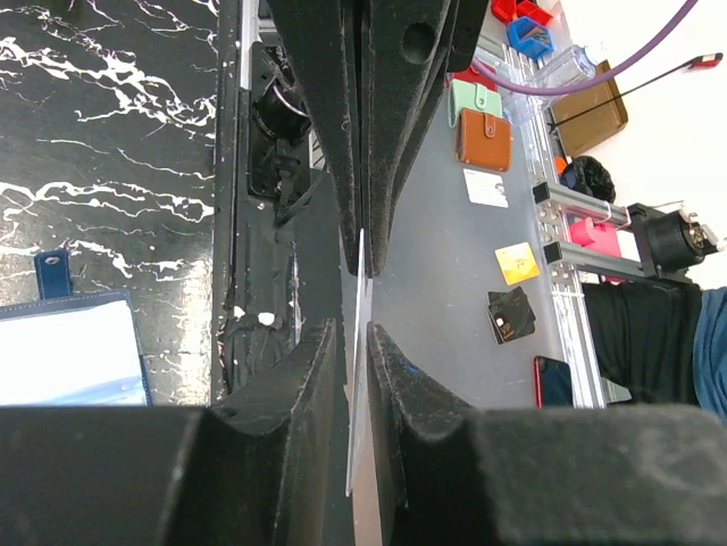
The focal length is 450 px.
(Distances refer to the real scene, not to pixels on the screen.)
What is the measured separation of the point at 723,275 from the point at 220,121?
5.850 feet

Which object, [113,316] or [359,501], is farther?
[359,501]

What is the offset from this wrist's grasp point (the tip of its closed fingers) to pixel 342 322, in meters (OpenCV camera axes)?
(-0.012, 0.031, 0.330)

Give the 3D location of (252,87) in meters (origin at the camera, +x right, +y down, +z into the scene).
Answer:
(-0.116, -0.214, 0.499)

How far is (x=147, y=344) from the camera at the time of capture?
1.222 feet

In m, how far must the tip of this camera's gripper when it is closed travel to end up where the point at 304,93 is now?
0.075

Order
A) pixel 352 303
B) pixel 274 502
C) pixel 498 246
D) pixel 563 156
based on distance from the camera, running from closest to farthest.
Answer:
pixel 274 502, pixel 352 303, pixel 498 246, pixel 563 156

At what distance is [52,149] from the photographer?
37.6 cm

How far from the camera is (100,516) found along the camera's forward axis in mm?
29

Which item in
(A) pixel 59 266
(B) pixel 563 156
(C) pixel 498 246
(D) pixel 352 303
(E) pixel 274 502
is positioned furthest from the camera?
(B) pixel 563 156

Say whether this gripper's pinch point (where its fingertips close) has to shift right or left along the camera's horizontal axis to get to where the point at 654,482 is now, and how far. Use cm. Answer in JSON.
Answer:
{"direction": "right", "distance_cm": 2.3}

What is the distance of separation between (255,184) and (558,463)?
0.464m

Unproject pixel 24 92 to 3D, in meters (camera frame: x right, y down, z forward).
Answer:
(-0.283, -0.157, 0.377)

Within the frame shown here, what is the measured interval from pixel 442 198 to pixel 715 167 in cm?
185.4

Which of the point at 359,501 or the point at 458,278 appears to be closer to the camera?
the point at 359,501

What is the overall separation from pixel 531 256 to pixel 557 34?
246.6 centimetres

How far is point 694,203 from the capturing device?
187.5cm

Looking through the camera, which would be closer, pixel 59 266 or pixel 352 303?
pixel 59 266

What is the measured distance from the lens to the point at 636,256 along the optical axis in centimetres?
86.1

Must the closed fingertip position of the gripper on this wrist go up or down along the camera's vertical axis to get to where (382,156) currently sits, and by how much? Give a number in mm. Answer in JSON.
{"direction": "up", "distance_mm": 53}

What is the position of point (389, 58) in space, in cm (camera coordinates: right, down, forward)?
(0.8, -5.5, 11.1)

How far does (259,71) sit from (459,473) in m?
0.543

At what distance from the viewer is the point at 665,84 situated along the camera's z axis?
6.628ft

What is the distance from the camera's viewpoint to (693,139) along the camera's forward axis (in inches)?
74.81

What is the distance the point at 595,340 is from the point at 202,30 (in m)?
0.850

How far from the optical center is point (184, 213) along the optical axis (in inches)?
16.59

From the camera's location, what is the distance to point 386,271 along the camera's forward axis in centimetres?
53.3
